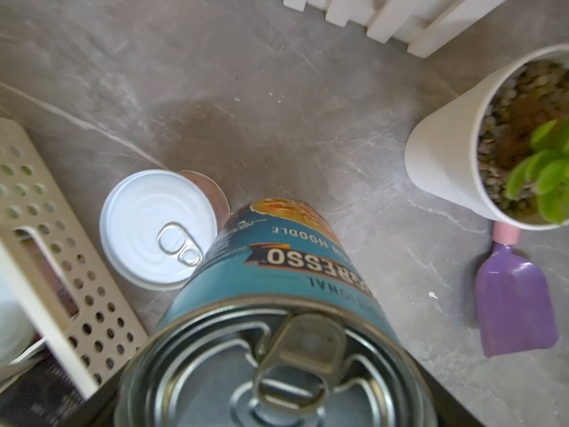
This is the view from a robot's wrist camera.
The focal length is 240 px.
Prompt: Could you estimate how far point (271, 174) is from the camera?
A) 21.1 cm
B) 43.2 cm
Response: A) 21.1 cm

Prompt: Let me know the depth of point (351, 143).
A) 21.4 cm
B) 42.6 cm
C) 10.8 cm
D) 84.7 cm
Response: A) 21.4 cm

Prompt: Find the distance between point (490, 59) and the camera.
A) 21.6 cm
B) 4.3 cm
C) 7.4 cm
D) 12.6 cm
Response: A) 21.6 cm

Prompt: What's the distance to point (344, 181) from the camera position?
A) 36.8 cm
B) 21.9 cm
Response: B) 21.9 cm

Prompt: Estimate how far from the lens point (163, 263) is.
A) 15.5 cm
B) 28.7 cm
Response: A) 15.5 cm

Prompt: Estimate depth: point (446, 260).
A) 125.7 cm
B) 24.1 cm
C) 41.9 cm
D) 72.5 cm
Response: B) 24.1 cm

